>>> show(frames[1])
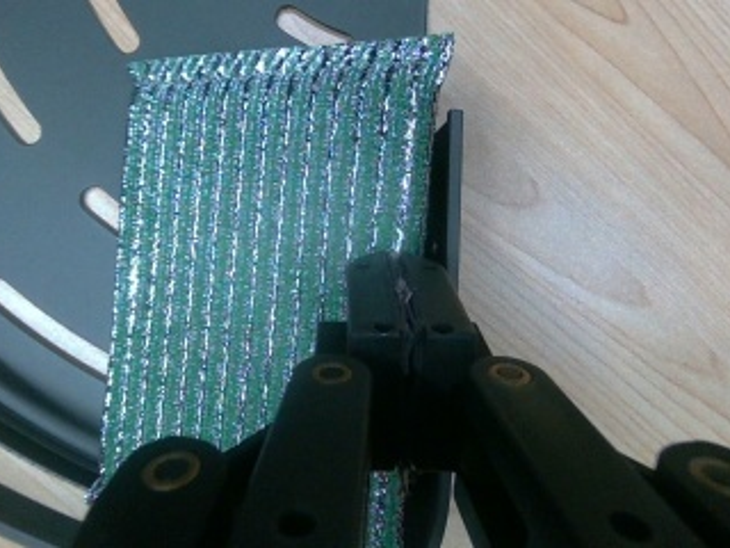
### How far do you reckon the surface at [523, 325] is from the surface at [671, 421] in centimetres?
6

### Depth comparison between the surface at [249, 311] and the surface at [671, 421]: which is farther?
surface at [671, 421]

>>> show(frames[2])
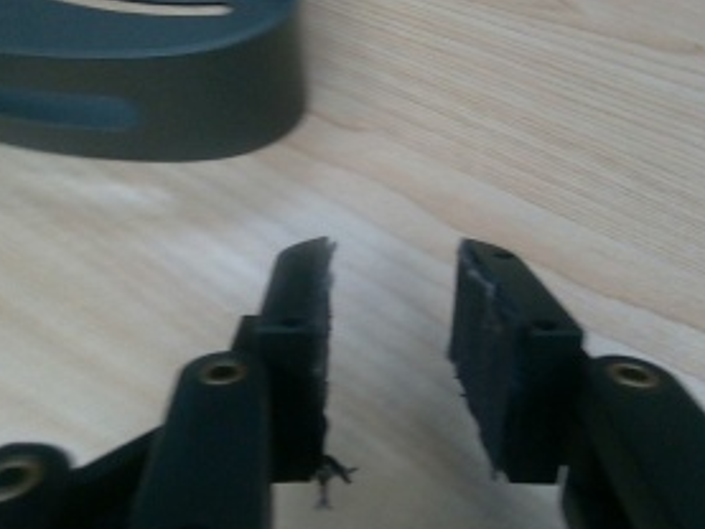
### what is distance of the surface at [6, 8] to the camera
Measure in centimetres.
20

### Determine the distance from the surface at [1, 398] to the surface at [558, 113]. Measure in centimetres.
18

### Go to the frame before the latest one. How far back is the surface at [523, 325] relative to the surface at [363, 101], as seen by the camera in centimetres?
5

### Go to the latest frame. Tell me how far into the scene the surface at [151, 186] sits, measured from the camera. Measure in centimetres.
17

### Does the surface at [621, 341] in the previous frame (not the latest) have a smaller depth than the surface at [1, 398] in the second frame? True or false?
False.

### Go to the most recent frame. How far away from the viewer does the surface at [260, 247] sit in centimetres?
16

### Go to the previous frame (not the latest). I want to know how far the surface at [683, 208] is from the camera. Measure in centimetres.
17

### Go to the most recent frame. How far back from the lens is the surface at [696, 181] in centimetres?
17

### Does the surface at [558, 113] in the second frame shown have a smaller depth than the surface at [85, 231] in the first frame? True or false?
False.

